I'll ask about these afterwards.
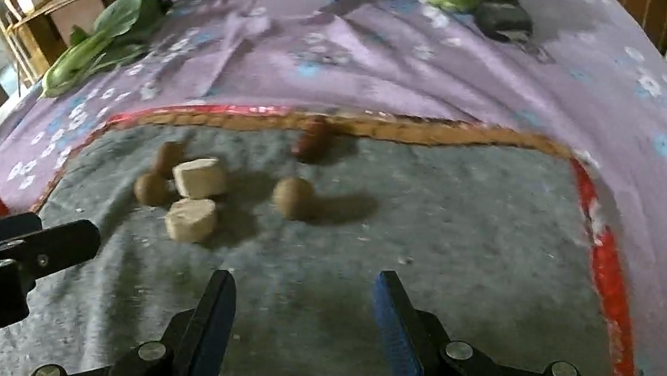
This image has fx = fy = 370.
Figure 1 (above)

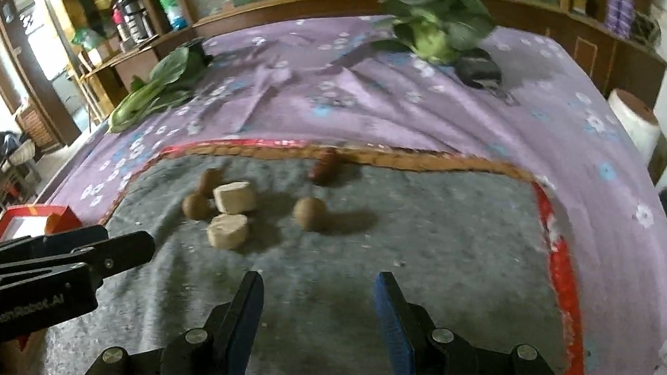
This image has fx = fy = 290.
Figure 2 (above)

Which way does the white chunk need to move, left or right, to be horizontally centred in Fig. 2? right
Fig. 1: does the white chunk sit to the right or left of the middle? left
